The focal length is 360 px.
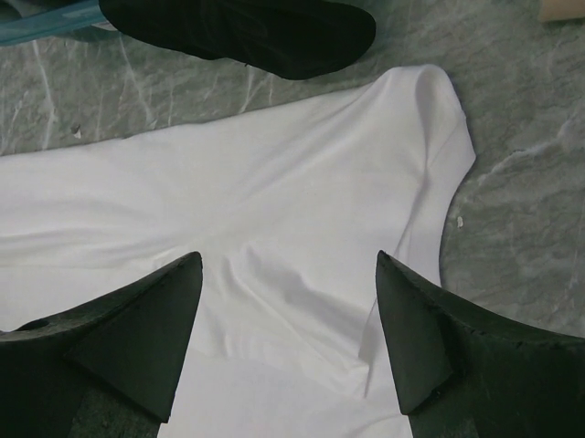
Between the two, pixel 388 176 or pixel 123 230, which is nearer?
pixel 388 176

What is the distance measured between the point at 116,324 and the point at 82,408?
1.7 centimetres

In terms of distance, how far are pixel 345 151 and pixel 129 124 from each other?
8.28 inches

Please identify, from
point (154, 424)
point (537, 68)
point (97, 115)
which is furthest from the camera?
point (97, 115)

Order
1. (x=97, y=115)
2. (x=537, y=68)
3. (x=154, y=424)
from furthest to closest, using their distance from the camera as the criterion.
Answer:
(x=97, y=115)
(x=537, y=68)
(x=154, y=424)

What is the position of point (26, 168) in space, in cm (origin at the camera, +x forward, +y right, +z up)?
(39.3, -30.1, 5.4)

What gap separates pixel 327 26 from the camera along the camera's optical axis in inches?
7.65

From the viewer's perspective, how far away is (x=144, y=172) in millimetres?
336

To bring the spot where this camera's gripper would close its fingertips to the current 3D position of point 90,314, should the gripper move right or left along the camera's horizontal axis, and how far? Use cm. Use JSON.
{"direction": "left", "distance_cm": 4.4}

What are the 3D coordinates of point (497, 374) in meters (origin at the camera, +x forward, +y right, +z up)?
(0.056, 0.031, -0.025)

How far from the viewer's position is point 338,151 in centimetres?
27.0

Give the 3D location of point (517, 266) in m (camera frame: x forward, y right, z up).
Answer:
(0.236, 0.144, -0.033)

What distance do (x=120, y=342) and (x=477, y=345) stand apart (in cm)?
7.6

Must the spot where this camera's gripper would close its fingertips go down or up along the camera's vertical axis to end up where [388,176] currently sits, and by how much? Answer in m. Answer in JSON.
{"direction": "up", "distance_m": 0.048}

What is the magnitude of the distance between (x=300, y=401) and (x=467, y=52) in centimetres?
29.4

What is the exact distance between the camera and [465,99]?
0.24 meters

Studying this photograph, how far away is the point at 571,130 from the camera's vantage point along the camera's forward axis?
21.8 cm

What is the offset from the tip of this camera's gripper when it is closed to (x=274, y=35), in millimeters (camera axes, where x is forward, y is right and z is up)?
(48, -9, 119)

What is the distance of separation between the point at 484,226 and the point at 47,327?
24.4 centimetres

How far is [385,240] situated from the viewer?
0.868ft

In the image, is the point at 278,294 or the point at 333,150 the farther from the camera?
the point at 278,294

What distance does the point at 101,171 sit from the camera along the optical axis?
1.163 ft

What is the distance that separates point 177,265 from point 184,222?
0.692 feet

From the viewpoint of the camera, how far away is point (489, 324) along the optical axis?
0.246 ft

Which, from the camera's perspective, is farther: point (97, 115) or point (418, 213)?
point (97, 115)

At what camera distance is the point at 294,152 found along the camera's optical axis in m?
0.28

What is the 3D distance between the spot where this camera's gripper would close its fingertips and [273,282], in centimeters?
15.5
